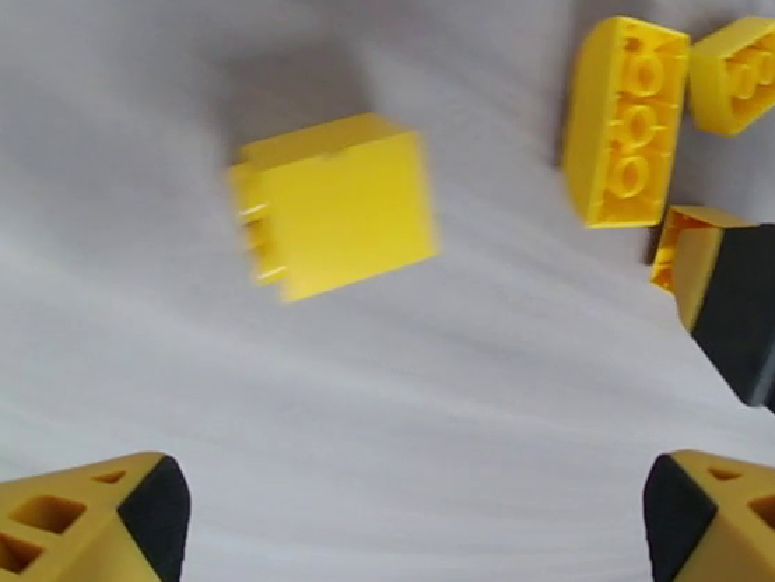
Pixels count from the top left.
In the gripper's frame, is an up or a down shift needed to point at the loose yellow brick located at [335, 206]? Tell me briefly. It's up.
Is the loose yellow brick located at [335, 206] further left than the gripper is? Yes
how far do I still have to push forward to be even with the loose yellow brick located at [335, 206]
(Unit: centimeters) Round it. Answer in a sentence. The along-axis distance from the fingertips to the loose yellow brick located at [335, 206] works out to 6 cm.
